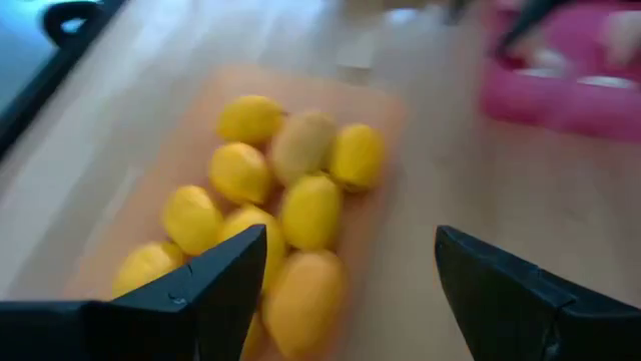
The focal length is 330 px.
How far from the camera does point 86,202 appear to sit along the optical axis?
323 millimetres

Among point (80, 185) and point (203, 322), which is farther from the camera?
point (80, 185)

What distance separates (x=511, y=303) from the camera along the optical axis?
2.72 inches

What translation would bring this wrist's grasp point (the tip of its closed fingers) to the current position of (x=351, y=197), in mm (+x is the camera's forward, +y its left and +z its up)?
(192, -16, 7)

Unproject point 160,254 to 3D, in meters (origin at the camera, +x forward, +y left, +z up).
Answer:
(0.241, 0.122, -0.053)

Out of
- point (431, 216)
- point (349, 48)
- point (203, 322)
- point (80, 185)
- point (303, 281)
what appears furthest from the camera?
point (349, 48)

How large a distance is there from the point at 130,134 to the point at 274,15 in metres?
0.244

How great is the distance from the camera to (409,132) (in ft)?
1.097

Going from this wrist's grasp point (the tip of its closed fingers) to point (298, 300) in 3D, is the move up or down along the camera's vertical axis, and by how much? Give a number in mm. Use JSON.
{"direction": "down", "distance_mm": 58}

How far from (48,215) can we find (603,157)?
0.543 meters

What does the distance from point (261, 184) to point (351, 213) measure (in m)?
0.084

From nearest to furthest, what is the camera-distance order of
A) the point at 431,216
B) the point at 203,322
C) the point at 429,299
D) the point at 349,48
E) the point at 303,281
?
the point at 203,322, the point at 303,281, the point at 429,299, the point at 431,216, the point at 349,48

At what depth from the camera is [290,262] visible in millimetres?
239

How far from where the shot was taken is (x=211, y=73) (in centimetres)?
39.7

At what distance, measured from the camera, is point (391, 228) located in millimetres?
288

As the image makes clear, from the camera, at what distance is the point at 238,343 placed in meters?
0.082

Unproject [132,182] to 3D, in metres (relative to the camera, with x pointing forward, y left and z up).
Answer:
(0.330, 0.195, 0.002)

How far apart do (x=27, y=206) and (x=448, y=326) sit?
41.2 cm

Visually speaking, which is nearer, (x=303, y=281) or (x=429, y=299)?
(x=303, y=281)

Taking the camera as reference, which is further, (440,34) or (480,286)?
(440,34)

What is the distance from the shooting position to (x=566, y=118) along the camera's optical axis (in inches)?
12.49

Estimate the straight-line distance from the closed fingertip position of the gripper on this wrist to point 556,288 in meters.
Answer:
0.058

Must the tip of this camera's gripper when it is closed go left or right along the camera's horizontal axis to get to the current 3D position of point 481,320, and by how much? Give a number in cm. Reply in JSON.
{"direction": "right", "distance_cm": 2.9}

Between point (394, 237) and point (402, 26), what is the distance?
281 mm

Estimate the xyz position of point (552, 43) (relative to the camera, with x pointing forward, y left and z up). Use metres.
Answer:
(0.372, -0.266, 0.163)

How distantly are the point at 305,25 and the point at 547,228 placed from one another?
1.182ft

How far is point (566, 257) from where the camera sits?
265mm
